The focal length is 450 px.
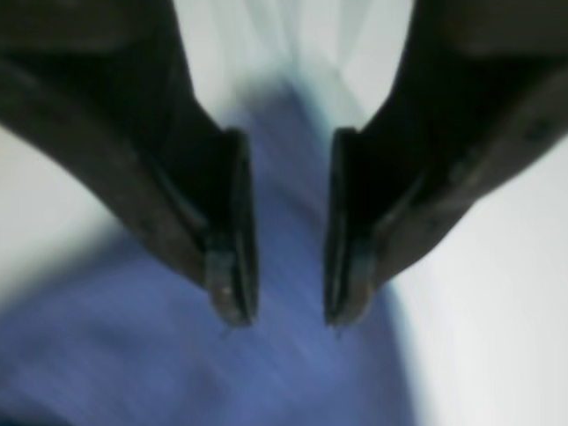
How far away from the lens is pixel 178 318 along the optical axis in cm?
23.6

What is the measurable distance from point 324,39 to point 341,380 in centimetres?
17.0

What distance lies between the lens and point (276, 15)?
0.724 feet

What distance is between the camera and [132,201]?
72 mm

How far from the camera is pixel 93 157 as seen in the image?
0.209 ft

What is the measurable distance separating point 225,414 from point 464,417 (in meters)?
0.124

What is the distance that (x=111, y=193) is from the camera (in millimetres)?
71

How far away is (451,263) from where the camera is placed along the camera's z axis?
0.217 m

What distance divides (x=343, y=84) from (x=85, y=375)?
0.650 ft

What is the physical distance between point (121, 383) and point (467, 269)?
18.7cm

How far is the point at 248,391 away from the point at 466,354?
0.375 feet

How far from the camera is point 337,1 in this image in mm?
215

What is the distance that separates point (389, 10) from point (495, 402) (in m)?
0.192

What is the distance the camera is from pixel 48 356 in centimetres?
24.2

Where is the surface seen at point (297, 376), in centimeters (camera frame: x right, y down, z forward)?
(0.7, 8.8, 23.4)

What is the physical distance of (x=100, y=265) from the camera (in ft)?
0.811

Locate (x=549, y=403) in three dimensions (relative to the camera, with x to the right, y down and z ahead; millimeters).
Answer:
(127, 92, 216)

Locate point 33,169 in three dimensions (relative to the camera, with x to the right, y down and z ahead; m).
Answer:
(-0.133, -0.022, 0.253)
